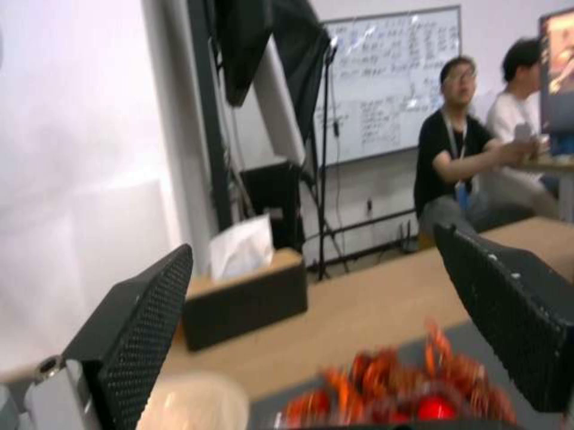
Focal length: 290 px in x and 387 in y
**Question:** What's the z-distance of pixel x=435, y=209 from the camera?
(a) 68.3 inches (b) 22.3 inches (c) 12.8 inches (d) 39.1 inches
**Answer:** a

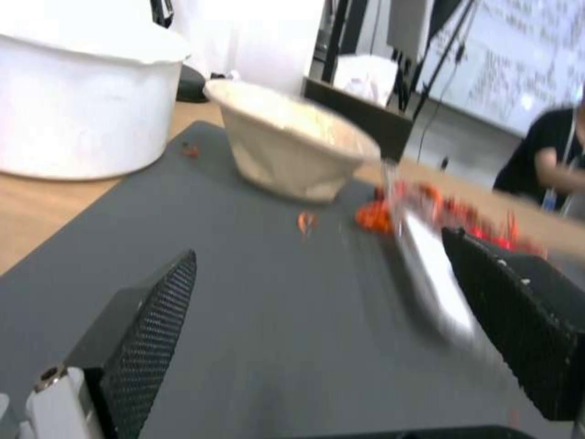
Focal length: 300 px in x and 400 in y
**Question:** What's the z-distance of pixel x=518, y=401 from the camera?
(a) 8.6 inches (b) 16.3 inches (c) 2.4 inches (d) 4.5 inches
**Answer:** a

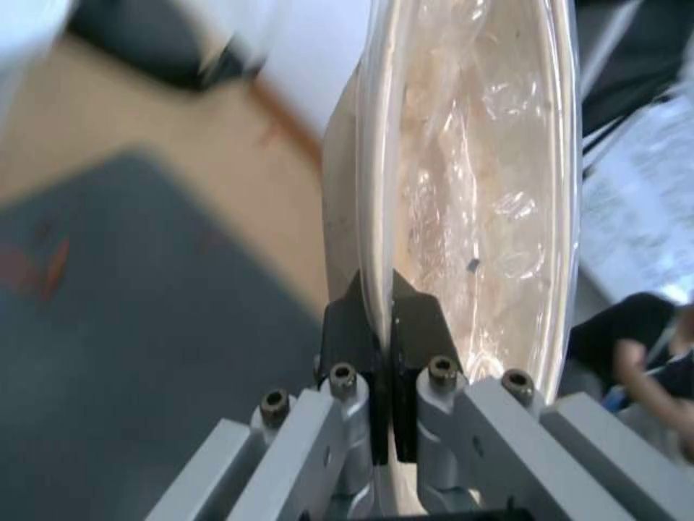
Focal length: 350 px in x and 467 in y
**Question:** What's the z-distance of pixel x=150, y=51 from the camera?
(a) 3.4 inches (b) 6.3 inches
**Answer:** b

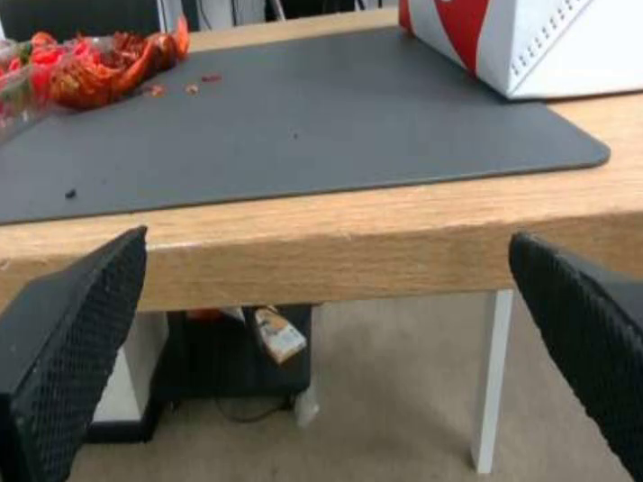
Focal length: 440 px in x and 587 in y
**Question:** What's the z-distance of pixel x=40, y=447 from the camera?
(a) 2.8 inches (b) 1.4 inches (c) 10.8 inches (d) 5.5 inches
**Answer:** a

